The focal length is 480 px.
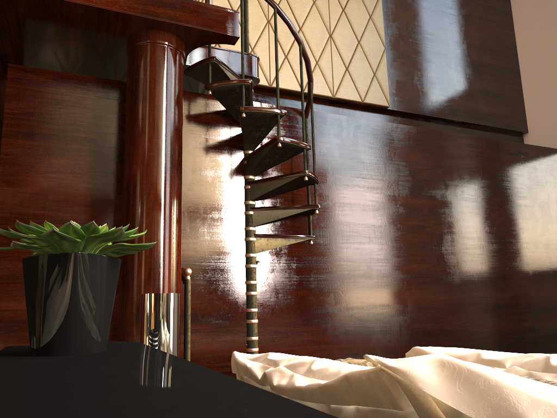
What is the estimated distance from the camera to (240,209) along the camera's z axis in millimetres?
3046

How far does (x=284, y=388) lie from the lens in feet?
2.13

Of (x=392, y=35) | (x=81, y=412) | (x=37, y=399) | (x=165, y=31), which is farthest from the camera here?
(x=392, y=35)

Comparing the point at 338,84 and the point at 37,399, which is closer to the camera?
the point at 37,399

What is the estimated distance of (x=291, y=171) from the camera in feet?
10.7

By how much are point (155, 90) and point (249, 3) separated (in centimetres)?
188

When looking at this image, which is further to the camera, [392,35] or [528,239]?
[392,35]

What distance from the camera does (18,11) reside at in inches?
95.4

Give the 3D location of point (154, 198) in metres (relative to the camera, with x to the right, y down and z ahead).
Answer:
(-0.63, -0.05, 2.45)

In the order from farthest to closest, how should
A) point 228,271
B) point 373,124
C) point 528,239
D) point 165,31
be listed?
point 528,239 > point 373,124 > point 228,271 > point 165,31

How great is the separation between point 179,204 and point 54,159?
29.7 inches

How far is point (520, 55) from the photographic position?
17.7 feet

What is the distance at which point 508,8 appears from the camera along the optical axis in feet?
18.1

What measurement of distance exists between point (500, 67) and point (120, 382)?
5721mm

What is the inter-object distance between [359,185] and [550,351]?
215 centimetres

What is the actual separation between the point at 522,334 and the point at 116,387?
4.10 metres

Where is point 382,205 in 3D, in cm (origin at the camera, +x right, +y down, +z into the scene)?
(76, -3, 351)

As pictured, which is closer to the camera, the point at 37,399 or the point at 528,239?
the point at 37,399

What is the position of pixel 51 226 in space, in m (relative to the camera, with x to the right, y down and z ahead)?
(-0.34, 0.03, 0.73)

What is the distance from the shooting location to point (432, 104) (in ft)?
15.5

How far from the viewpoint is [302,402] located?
0.63 metres

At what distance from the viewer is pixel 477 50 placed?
16.9ft

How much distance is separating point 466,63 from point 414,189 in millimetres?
2146
